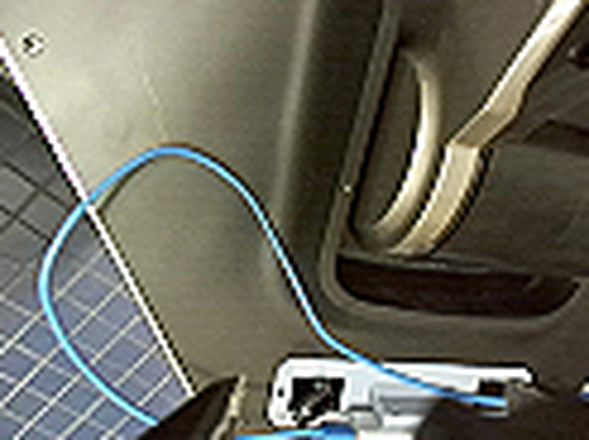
Say whether the spot at column 371, row 375 is located less than 700 mm from the camera that shot this. yes
Say whether the spot at column 524, row 69 is located less than 90 mm from the camera that shot this. no
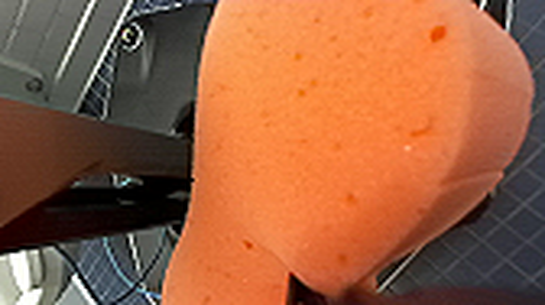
Say whether the spot at column 27, row 186 is located less than 320 mm from the camera that shot this. yes
Say whether the spot at column 17, row 173 is located less than 80 mm from the camera that shot this. no
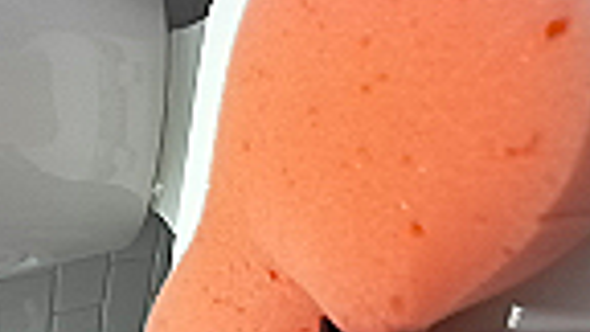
Say whether the spot at column 174, row 211 is located less than 850 mm from the camera that shot this. yes
Say whether the spot at column 30, row 26 is located less than 230 mm from the camera that shot this. no
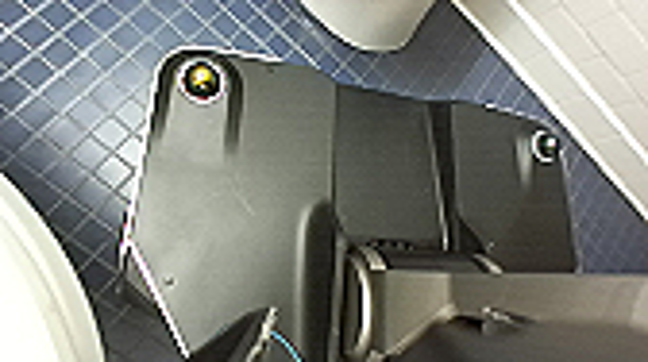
Say whether the spot at column 233, row 306 is located less than 900 mm from the camera that shot this. yes
Say whether the spot at column 592, row 17 is located less than 1400 mm from the camera that shot this. yes
